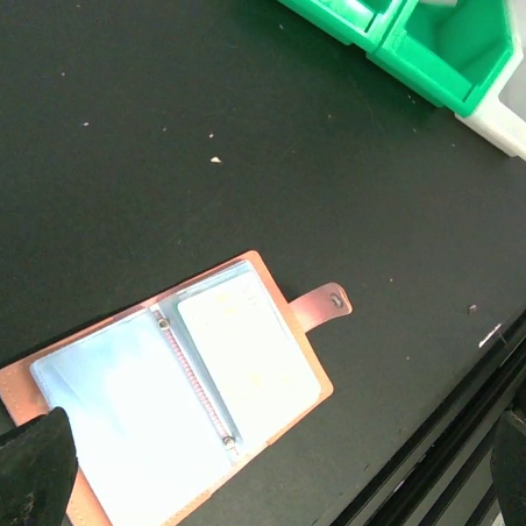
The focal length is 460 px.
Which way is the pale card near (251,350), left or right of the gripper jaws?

left

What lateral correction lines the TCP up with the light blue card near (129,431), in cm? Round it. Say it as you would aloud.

left seven centimetres

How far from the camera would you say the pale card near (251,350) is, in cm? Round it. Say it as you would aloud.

twenty-six centimetres

